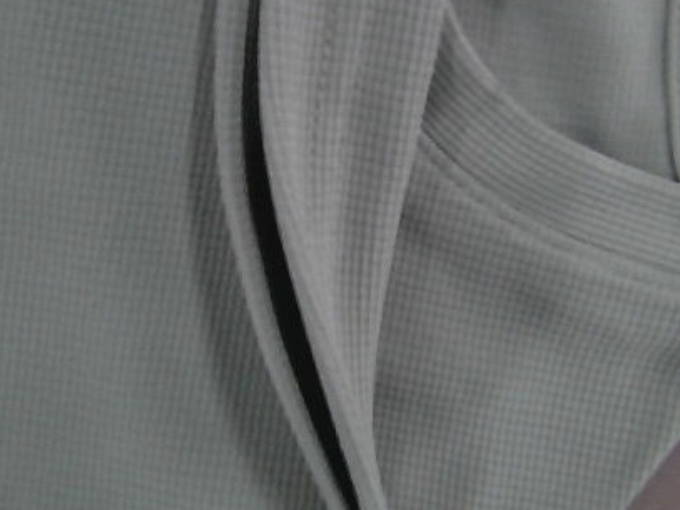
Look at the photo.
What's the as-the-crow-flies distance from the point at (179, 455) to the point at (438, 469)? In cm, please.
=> It's about 5.8 cm.
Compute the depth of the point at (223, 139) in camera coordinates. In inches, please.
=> Roughly 6.1 in from the viewpoint.
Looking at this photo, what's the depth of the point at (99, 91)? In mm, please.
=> 156 mm.
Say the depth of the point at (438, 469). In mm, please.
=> Around 177 mm.
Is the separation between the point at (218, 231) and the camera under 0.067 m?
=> No.
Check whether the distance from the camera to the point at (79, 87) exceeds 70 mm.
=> Yes.
